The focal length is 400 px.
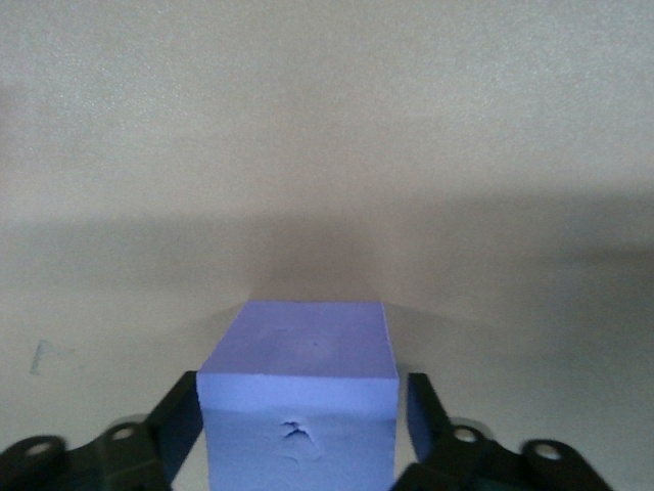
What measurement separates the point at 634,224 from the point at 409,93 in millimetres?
103

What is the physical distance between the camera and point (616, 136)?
0.486ft

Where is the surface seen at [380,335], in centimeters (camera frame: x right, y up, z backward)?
(1.8, -3.0, -14.2)

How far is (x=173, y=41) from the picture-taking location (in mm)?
149

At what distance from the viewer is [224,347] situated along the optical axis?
0.13 m

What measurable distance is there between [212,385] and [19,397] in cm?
14.1

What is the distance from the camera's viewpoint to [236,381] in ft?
0.38

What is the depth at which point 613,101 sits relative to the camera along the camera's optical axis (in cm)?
14.6

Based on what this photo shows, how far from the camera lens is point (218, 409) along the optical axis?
116mm

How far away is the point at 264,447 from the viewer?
0.393 ft

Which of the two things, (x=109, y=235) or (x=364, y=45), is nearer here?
(x=364, y=45)

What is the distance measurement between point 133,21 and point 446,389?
0.645ft

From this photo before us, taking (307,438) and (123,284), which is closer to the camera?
(307,438)

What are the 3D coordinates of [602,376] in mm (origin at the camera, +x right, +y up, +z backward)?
(119, -56, -172)

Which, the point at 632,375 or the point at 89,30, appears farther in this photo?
the point at 632,375

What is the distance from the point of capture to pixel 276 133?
0.507ft

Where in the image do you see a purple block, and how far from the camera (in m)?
(308, 348), 0.132 m
